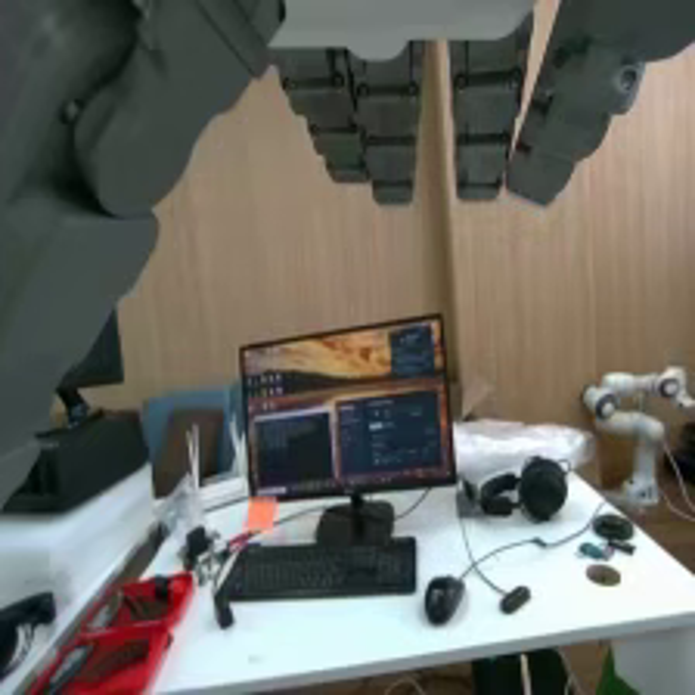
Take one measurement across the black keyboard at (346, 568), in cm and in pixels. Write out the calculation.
True size ≈ 42.2 cm
Opposite edges: (227, 574), (413, 565)
Size in pixels = √((413 − 227)² + (574 − 565)²) = 186 px
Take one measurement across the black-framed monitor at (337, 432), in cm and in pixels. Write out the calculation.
True size ≈ 50.2 cm
Opposite edges: (249, 440), (447, 423)
Size in pixels = √((447 − 249)² + (440 − 423)²) = 199 px
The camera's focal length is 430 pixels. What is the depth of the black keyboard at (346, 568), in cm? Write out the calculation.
Depth = focal length × true size / size in pixels = 430 × 42.2 / 186 = 97.6 cm
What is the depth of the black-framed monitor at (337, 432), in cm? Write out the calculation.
Depth = focal length × true size / size in pixels = 430 × 50.2 / 199 = 108.5 cm
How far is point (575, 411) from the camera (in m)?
2.482
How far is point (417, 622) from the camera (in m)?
0.772
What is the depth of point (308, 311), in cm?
268.9
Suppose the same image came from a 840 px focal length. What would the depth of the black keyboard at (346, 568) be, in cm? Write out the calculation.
Depth = focal length × true size / size in pixels = 840 × 42.2 / 186 = 190.6 cm
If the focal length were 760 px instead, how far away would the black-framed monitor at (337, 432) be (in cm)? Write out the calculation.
Depth = focal length × true size / size in pixels = 760 × 50.2 / 199 = 191.7 cm
